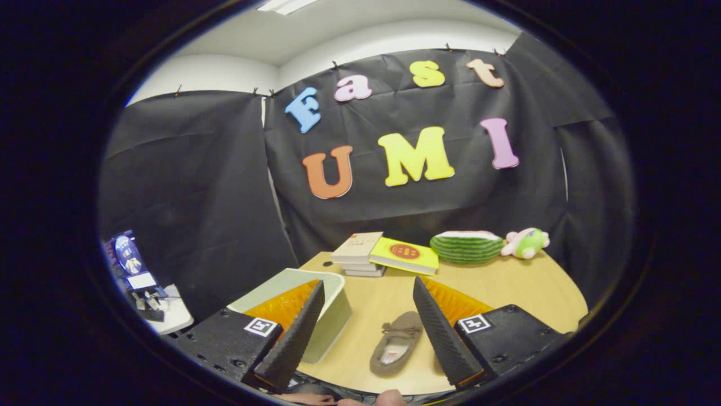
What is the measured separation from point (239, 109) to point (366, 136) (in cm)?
103.6

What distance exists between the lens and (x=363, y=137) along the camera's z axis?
3.244 ft

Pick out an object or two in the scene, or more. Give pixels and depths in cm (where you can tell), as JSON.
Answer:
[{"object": "plush toy", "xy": [526, 242]}, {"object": "watermelon cushion", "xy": [466, 247], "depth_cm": 60.2}, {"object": "brown shoe", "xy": [397, 344]}, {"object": "desk", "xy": [507, 293], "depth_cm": 37.3}, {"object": "yellow book", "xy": [405, 255], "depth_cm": 67.4}, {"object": "pale green storage box", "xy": [333, 315], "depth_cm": 38.0}]

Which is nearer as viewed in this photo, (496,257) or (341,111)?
(496,257)

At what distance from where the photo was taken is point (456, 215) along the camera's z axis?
2.950ft

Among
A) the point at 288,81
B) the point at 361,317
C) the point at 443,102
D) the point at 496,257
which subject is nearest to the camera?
the point at 361,317

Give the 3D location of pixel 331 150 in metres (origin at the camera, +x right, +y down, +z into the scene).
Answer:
(-0.218, -0.413, 1.059)

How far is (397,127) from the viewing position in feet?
3.008

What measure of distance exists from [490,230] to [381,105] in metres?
1.023

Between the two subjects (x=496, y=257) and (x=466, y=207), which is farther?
(x=466, y=207)

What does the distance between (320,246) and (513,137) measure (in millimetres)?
1459

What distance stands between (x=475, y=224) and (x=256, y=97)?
6.274ft

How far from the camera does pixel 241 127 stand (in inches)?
38.24

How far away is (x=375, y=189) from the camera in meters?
1.011

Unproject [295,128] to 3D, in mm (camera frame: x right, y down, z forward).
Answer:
(-509, -659, 1124)

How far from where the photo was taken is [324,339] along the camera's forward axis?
1.066 ft

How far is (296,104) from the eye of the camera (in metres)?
1.072

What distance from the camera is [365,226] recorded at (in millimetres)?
1064
